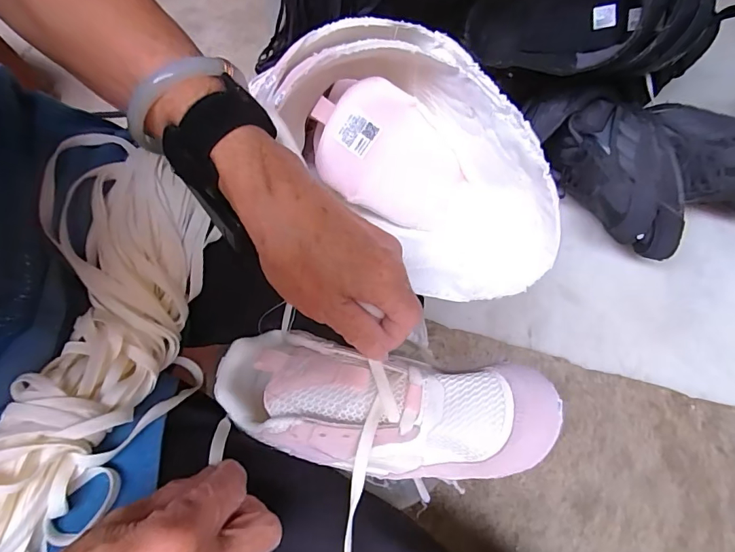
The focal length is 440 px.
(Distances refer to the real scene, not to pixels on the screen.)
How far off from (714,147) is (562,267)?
24.6 centimetres

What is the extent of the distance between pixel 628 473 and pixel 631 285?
26.2cm

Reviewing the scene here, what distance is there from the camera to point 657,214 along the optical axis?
0.594 meters

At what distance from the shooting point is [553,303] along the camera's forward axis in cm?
65.4

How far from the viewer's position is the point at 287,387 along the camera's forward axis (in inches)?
11.16

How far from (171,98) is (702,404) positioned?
730mm

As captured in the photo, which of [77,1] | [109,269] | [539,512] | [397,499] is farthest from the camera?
[539,512]

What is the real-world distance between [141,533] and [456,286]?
0.213 metres

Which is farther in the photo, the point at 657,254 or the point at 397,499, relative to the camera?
the point at 657,254

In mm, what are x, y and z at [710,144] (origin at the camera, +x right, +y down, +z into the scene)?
(464, -178, 596)

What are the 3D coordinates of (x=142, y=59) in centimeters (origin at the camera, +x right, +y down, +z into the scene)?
(-10.9, -10.5, 21.3)

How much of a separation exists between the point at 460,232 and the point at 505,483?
42.0 centimetres

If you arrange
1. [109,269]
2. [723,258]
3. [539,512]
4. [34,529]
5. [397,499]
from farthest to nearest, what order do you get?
1. [723,258]
2. [539,512]
3. [397,499]
4. [109,269]
5. [34,529]

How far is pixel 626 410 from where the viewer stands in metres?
0.609

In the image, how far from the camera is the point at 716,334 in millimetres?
633

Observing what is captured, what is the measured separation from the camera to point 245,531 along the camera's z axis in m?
0.215

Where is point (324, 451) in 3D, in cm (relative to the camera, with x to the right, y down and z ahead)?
(-2.7, 11.1, 27.8)

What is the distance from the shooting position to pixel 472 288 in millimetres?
287

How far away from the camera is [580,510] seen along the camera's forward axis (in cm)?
56.9

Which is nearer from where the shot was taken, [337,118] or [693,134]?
[337,118]

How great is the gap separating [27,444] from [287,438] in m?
0.139

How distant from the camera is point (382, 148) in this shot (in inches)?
12.05

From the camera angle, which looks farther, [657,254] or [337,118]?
[657,254]
